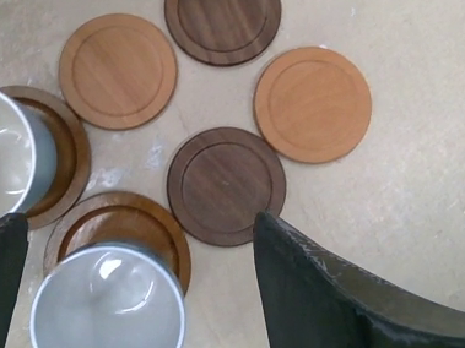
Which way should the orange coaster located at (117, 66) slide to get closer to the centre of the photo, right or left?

right

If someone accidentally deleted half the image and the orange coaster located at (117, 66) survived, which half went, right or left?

right

